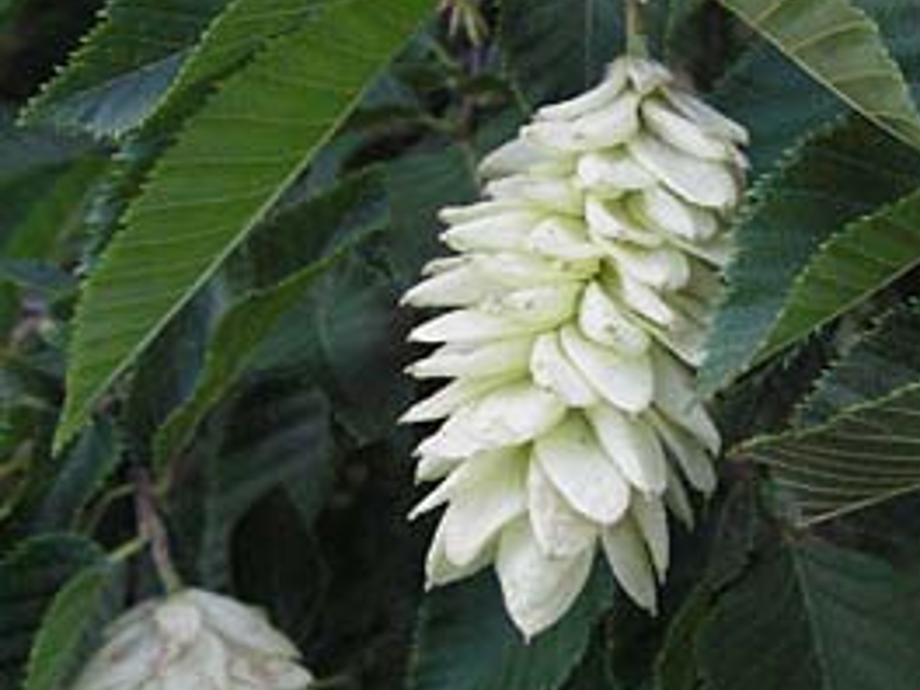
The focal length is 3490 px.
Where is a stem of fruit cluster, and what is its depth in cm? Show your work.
Position in the image: (155, 534)
Edge pixels: (141, 472), (172, 594)
Size in the image = sqrt((172 - 141)^2 + (594 - 472)^2) = 126 px
True size: about 1.6 cm
Depth = focal length * true size / size in the image = 3490 * 1.6 / 126 = 44.3 cm
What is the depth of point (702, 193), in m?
0.351
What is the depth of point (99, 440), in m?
0.428
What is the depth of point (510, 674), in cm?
39.8
